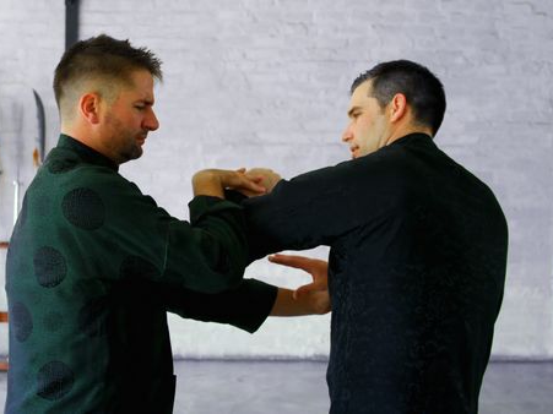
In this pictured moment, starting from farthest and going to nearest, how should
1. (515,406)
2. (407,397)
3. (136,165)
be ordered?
(136,165) > (515,406) > (407,397)

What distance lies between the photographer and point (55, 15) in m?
5.27

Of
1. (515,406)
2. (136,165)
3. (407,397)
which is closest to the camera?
(407,397)

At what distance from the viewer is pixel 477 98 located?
538cm

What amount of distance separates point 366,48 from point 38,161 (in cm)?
241

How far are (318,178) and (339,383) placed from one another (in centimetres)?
41

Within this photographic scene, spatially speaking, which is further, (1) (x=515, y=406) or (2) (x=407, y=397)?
(1) (x=515, y=406)

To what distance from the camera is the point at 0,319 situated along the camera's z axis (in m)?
5.16

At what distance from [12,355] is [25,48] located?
4.27 meters

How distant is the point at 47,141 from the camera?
5225 mm

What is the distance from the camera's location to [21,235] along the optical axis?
142cm

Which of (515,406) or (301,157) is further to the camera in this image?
(301,157)

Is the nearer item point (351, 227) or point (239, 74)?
point (351, 227)

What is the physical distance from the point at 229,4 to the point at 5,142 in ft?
6.13

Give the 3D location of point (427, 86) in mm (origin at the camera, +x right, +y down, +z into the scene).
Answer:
(332, -267, 1670)

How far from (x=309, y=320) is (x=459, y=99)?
6.22 feet

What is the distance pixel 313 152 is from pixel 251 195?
3659mm

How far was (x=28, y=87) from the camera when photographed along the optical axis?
525 cm

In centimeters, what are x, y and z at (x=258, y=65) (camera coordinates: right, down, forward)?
(-13, -101, 533)

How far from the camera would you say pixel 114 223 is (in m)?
1.34

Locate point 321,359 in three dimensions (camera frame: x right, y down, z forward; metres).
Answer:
(0.32, 1.09, 5.39)

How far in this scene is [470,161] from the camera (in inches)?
213

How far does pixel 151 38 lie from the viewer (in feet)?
17.4
